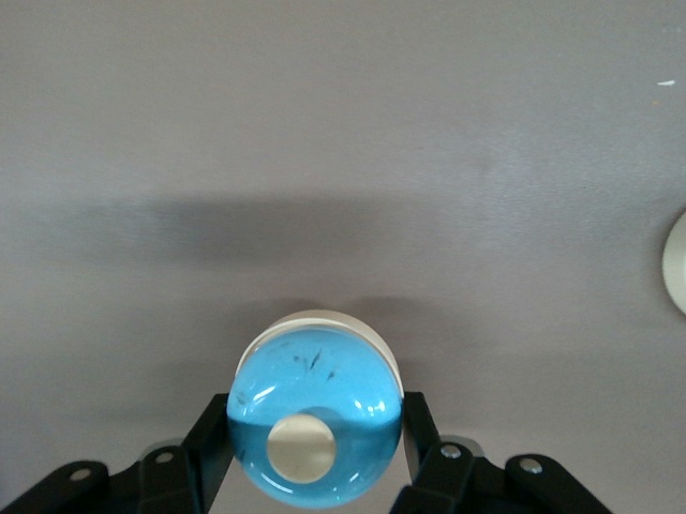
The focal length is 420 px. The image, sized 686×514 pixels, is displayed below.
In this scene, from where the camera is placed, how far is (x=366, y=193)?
0.604ft

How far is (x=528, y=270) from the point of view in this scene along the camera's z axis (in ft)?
0.601

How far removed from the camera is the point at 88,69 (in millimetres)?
186

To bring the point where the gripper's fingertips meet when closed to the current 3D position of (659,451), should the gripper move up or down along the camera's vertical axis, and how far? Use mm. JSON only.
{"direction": "down", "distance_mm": 29}

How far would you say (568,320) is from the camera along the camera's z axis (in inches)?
7.26

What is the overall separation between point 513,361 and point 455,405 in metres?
0.034

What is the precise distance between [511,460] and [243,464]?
0.257ft

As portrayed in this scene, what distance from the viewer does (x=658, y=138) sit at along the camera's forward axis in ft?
0.568

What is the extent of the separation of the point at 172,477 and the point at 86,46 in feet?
0.613

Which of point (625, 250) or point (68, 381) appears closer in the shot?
point (625, 250)

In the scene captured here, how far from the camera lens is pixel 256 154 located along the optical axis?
186 millimetres

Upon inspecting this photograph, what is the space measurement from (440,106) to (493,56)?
3.0cm

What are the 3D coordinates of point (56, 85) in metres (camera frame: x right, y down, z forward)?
(-0.132, -0.080, 0.188)

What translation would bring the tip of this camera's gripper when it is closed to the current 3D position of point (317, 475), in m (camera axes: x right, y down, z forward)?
(0.003, 0.001, -0.048)

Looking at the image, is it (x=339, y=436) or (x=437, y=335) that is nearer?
(x=339, y=436)

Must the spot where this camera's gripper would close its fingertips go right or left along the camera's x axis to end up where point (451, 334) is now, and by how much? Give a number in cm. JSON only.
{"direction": "right", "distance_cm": 5.9}

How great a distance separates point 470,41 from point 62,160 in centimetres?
19.1

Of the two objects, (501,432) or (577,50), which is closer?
(577,50)

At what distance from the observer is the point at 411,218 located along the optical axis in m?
0.184

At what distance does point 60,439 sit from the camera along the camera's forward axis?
0.208 m

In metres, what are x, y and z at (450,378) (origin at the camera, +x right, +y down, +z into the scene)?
(0.048, 0.055, 0.191)

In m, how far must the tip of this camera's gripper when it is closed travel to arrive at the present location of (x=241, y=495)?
0.082

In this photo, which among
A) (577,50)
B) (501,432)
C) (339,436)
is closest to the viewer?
(339,436)

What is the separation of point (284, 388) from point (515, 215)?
0.123 m

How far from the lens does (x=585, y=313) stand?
18.3cm

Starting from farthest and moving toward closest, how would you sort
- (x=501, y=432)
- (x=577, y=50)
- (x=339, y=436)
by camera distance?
(x=501, y=432), (x=577, y=50), (x=339, y=436)

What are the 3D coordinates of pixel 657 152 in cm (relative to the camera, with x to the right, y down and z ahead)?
(13.2, -4.5, 17.4)
